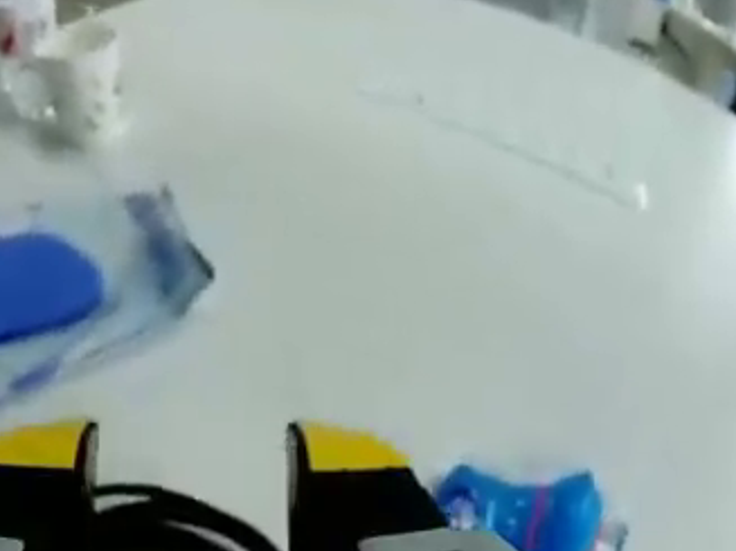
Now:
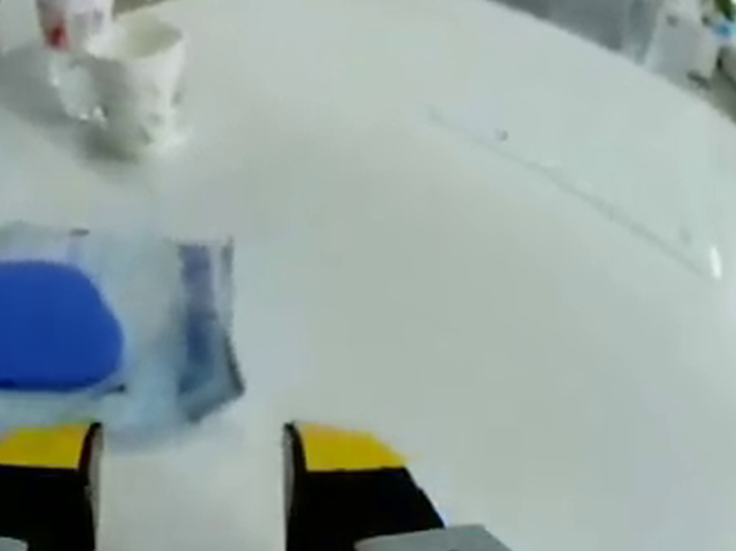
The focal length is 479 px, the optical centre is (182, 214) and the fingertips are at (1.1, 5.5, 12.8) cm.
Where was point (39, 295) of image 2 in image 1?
[20, 261]
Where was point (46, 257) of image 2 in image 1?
[17, 231]
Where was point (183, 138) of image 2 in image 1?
[126, 125]
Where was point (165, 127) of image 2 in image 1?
[108, 114]
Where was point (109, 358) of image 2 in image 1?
[93, 291]
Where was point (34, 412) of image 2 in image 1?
[32, 355]
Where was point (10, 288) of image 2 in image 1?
out of view
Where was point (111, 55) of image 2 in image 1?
[57, 55]
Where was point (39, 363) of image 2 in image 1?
[31, 310]
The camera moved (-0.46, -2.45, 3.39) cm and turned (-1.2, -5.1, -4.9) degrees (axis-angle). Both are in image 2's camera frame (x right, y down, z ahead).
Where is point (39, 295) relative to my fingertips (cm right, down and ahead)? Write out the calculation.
In image 1: (20, 261)
Lens distortion: small
Without the rotation = (20, 261) rotated by (1.2, 5.1, 4.9) degrees = (64, 238)
Disparity in y = 238 − 295 = -57 px
Pixels from centre = 238 − 214 = 24 px
Depth = (focal length × move down − pixels from centre × move ahead) / disparity = (479 × (-2.45) − 24 × 3.39) / (-57) = (-1173.55 − 81.36) / (-57) = -1254.91 / (-57) = 22.0 cm
Right of the camera ≈ -6.8 cm
Down from the camera ≈ 3.9 cm
From the fingertips = (right, down, depth) − fingertips = (-6.8, 3.9, 22.0) − (1.1, 5.5, 12.8) = (-7.9, -1.6, 9.2) cm
Between the fingers? no
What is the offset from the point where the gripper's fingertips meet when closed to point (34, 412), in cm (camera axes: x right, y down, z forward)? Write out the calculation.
In image 1: (32, 355)
Lens distortion: too large to triangulate
Estimated depth ≈ 18.4 cm
Right of the camera ≈ -6.3 cm
Down from the camera ≈ 8.4 cm
From the fingertips = (right, down, depth) − fingertips = (-6.3, 8.4, 18.4) − (1.1, 5.5, 12.8) = (-7.4, 2.9, 5.6) cm
Between the fingers? no
